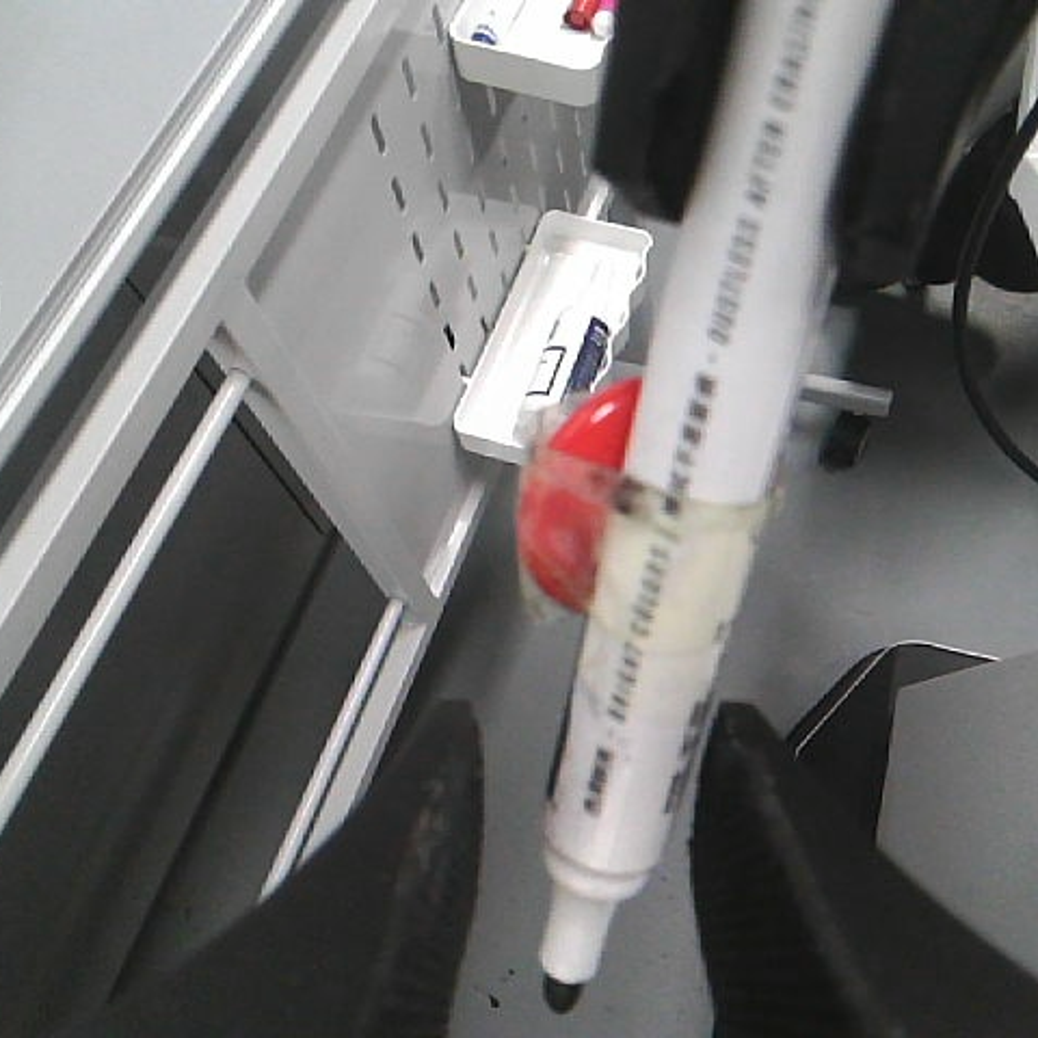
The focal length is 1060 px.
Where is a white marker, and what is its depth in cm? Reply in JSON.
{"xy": [747, 282], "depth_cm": 7.9}
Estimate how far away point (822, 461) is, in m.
1.243
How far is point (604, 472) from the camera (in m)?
0.091
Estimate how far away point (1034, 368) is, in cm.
127.3
